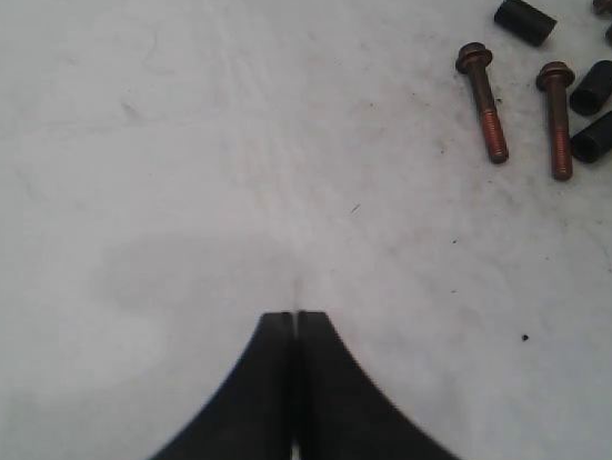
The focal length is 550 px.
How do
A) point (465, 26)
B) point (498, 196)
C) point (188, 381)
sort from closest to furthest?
point (188, 381) → point (498, 196) → point (465, 26)

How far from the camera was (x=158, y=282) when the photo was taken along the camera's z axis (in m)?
0.225

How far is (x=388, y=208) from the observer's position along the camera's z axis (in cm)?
26.3

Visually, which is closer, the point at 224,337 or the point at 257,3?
the point at 224,337

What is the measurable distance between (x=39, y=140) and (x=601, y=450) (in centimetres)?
27.1

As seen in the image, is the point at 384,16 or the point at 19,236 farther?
the point at 384,16

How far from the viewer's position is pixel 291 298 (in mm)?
232

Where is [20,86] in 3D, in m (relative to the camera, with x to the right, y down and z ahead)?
(-0.137, -0.069, 0.259)

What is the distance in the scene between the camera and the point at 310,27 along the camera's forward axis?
0.313 meters

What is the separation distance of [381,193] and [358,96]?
62 millimetres

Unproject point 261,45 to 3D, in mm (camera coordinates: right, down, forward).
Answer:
(-25, -103, 299)

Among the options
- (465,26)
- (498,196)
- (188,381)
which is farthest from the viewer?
(465,26)

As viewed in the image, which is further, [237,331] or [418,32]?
[418,32]

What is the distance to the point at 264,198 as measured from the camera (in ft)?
0.830

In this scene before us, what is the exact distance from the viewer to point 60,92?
0.261 meters

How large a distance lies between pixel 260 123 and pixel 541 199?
5.79 inches

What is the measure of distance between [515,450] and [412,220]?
0.338 ft

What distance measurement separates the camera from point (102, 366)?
20.7 centimetres

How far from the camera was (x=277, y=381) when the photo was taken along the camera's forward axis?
0.292ft

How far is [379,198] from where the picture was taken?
265mm

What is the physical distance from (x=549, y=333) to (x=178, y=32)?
23.6cm

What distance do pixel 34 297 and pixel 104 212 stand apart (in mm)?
44

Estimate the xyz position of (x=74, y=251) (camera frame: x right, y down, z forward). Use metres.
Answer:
(-0.095, 0.009, 0.225)
